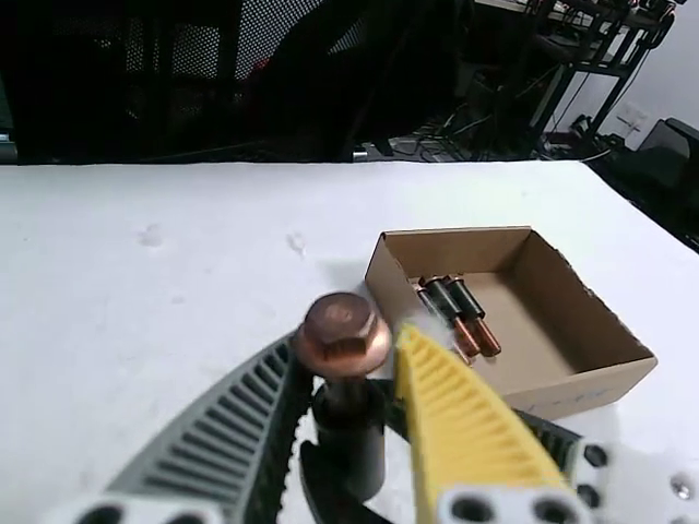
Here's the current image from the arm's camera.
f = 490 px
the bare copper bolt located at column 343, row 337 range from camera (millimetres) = 103
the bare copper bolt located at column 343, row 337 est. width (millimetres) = 20
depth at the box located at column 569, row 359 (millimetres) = 383
